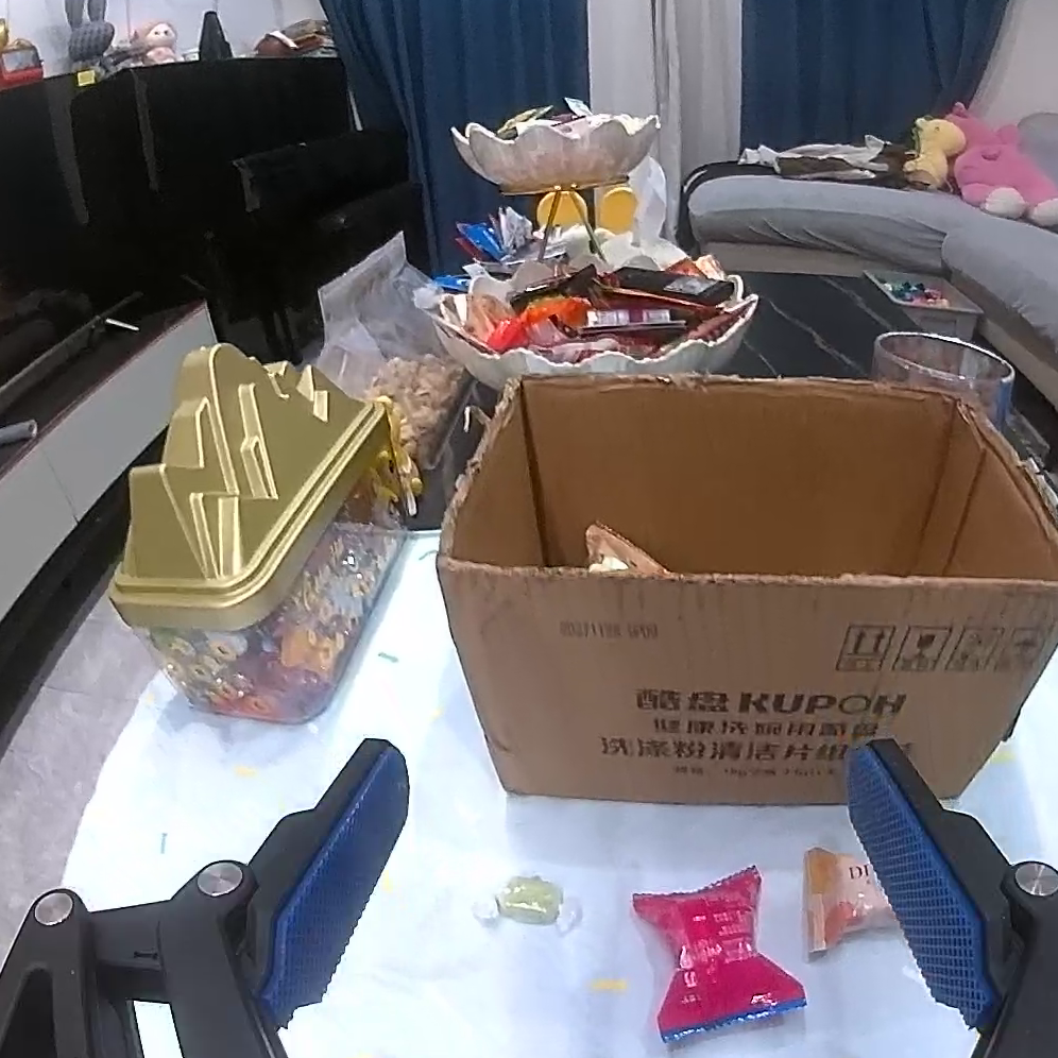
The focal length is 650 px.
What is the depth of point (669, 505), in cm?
35.6
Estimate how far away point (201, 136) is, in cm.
127.1
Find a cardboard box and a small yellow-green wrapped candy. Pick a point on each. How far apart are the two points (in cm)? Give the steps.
Cardboard box: pixel (764, 659), depth ≈ 22.1 cm
Small yellow-green wrapped candy: pixel (527, 899), depth ≈ 25.8 cm
Gap in the image plane ≈ 14.5 cm
Depth gap = 25.8 - 22.1 = 3.7 cm
Distance = sqrt(gap in the image plane^2 + depth gap^2) = sqrt(14.5^2 + 3.7^2) = 15.0 cm
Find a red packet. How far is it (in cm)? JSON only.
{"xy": [719, 956], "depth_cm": 21.5}
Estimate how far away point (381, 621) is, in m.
0.402
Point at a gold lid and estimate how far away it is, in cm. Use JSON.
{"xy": [255, 508], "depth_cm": 29.9}
